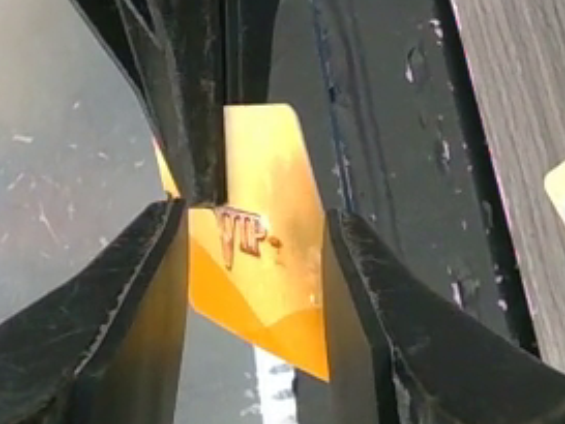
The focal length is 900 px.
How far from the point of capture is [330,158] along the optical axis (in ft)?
1.269

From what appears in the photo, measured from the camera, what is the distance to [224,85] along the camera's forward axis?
0.170m

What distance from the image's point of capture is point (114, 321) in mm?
95

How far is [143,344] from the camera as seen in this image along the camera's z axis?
0.354ft

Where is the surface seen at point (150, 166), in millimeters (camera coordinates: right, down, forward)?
(-71, -25, 477)

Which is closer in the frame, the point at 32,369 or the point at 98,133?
the point at 32,369

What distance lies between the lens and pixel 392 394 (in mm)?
79

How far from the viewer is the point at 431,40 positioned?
35.8 cm

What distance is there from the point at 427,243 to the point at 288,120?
0.201 metres

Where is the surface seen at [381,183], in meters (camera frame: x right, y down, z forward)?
(0.040, -0.012, 0.368)

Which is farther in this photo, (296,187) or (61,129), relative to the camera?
(61,129)

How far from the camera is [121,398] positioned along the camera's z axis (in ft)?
0.309

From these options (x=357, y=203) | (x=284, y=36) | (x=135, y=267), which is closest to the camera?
(x=135, y=267)

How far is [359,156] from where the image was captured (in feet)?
1.239

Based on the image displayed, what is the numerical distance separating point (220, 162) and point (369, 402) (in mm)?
91

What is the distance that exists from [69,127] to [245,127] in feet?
1.270

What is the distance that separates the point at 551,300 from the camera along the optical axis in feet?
1.028

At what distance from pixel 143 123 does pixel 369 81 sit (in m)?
0.155

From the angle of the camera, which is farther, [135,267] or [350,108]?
[350,108]

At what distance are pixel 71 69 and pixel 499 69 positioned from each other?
29.9 centimetres

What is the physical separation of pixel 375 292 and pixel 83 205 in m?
0.432

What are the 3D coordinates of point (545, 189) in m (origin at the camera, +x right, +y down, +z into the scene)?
(0.092, -0.009, 0.317)

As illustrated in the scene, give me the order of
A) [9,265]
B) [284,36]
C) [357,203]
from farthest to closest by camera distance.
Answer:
[9,265]
[284,36]
[357,203]
